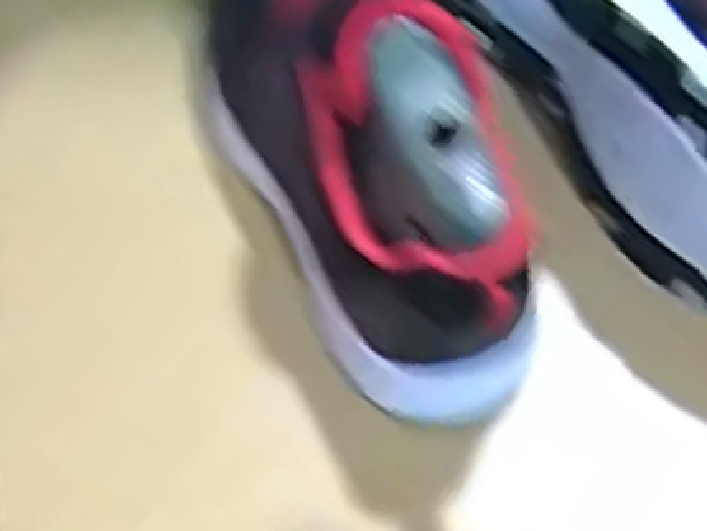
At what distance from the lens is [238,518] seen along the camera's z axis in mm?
409

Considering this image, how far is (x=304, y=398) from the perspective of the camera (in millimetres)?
432

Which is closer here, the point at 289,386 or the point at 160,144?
the point at 289,386

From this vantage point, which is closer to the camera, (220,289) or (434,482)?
(434,482)

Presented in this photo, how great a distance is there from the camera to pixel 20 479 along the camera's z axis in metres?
0.415

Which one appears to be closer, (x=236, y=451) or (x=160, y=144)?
(x=236, y=451)

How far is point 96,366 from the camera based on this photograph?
438 mm

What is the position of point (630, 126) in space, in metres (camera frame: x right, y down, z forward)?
(0.092, -0.046, 0.430)

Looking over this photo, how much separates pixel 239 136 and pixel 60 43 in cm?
8.4

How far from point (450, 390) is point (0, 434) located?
5.79 inches

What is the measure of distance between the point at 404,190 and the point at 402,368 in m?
0.069

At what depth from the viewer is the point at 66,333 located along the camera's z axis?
44.3cm

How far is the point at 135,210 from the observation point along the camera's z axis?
1.540 ft

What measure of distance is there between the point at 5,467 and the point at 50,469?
0.014 meters

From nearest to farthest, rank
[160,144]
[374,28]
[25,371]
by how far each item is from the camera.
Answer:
1. [374,28]
2. [25,371]
3. [160,144]

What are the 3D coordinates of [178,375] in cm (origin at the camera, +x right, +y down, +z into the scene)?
(-5.9, 3.7, 43.8)

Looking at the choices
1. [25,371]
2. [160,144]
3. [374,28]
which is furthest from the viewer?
[160,144]

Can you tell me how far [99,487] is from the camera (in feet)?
1.361

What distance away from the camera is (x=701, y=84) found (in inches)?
15.26

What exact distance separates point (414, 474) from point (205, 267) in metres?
0.108

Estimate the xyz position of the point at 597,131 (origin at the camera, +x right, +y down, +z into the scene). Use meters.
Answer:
(0.083, -0.046, 0.441)

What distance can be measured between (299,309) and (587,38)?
0.439ft

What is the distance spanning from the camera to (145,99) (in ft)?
1.621
